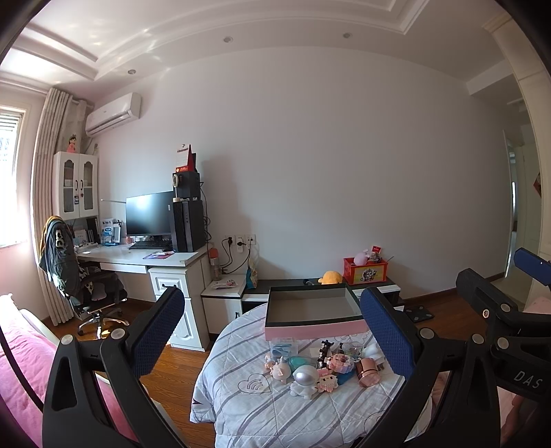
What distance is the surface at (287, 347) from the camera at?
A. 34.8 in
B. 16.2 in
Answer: B. 16.2 in
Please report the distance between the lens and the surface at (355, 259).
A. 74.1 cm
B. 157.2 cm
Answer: B. 157.2 cm
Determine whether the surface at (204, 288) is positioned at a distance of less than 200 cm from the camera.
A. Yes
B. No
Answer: A. Yes
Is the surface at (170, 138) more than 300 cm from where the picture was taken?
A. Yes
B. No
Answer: B. No
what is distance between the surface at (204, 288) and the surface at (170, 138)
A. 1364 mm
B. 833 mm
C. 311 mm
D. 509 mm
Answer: A. 1364 mm
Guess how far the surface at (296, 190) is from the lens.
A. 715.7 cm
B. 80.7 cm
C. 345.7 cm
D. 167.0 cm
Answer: D. 167.0 cm
